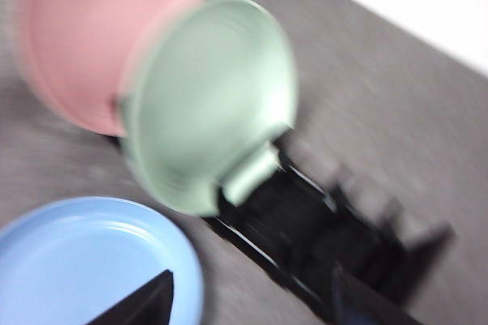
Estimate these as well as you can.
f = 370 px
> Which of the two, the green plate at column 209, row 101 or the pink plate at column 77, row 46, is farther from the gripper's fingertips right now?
pink plate
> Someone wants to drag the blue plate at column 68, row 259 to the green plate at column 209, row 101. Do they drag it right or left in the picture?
right
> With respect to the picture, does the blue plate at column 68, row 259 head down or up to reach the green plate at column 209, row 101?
up
